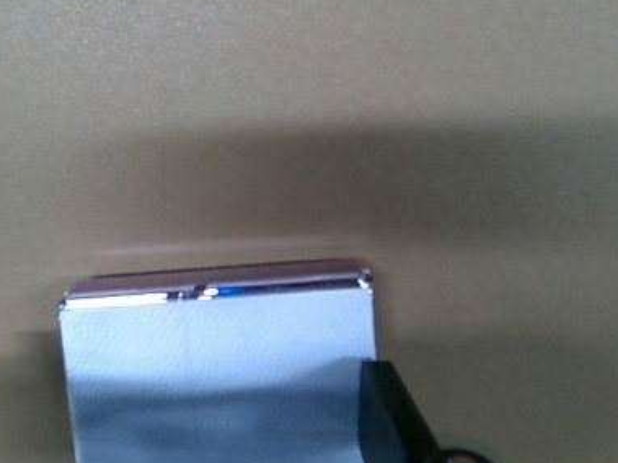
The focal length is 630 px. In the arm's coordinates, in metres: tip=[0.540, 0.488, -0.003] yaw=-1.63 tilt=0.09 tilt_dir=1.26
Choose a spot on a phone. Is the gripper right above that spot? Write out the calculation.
Phone: pixel (212, 379)
Where the gripper would land: (181, 375)
Error right in the image ≈ 0.010 m
Error up in the image ≈ 0.006 m
Image right, in the arm's axes = (cos(yaw), sin(yaw)) = (cos(-1.63), sin(-1.63)) = (-0.059, -0.998)
Image up, in the arm's axes = (-sin(yaw), cos(yaw)) = (0.998, -0.059)
Move = error right × image right + error up × image up = 0.010 × (-0.059, -0.998) + 0.006 × (0.998, -0.059) = (0.005, -0.010) m
New position = tip + move = (0.540, 0.488) + (0.005, -0.010) = (0.545, 0.478) m
Length of the move = √(0.005² + (-0.010)²) = 0.011 m
Lined up (within 0.02 m)? 0.011 < 0.02, so yes
